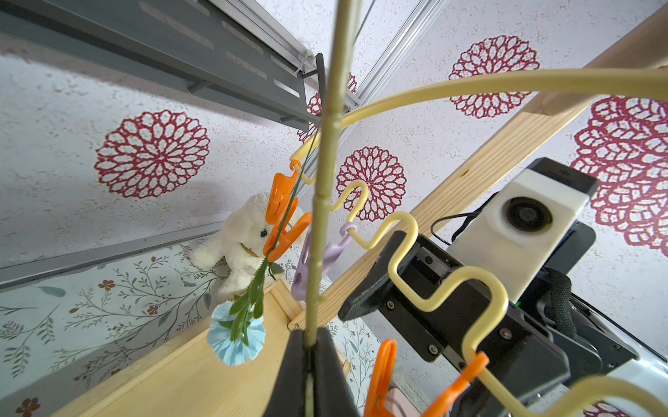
closer to camera: the spot at pixel x=197, y=294 or the spot at pixel x=50, y=12?
(1) the spot at pixel x=197, y=294
(2) the spot at pixel x=50, y=12

2

Using depth, how far is the spot at pixel x=85, y=150 from the spot at pixel x=64, y=166?
(1) 17 mm
(2) 29 mm

2

i need the depth for the spot at pixel x=44, y=244
(1) 864 mm
(2) 511 mm
(3) 303 mm

3

From the camera, how far is the spot at pixel x=85, y=150?
(1) 99 mm
(2) 197 mm
(3) 139 mm
(4) 278 mm

4

